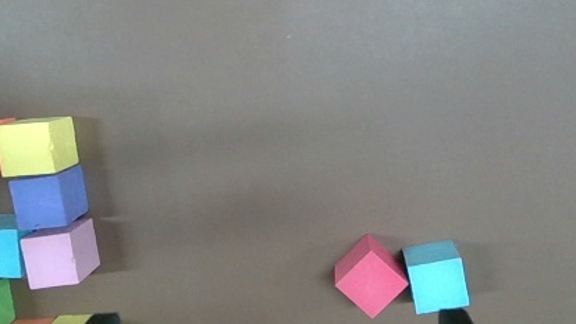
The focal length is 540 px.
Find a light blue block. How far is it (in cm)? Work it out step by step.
Location: (436, 273)
Opposite edges: (410, 282), (464, 271)
Span in the image = √((464 - 410)² + (282 - 271)²) = 55 px
Real span ≈ 6.1 cm
Depth = focal length · real span / span in the image = 540 · 6.1 / 55 = 59.9 cm
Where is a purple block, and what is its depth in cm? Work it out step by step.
Location: (50, 202)
Opposite edges: (45, 176), (56, 226)
Span in the image = √((56 - 45)² + (226 - 176)²) = 51 px
Real span ≈ 5.9 cm
Depth = focal length · real span / span in the image = 540 · 5.9 / 51 = 62.5 cm
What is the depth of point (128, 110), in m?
0.65
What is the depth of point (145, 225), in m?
0.66
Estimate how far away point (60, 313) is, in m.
0.68
